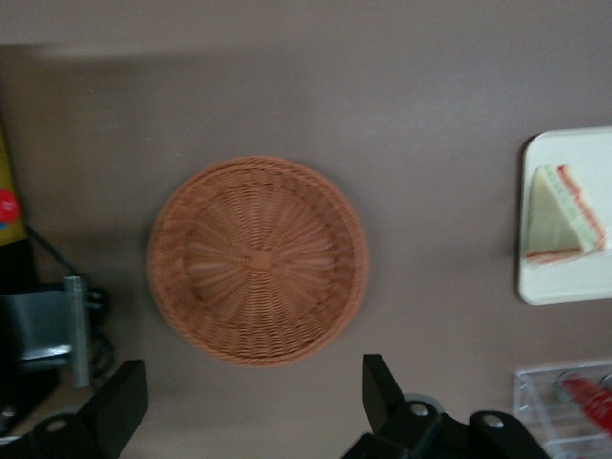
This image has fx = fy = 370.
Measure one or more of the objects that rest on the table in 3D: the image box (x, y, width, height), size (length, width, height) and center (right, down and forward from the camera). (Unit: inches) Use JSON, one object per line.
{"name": "brown wicker basket", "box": [148, 157, 220, 209], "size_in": [11.1, 11.1, 2.3], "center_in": [-2.5, 1.8, 20.5]}

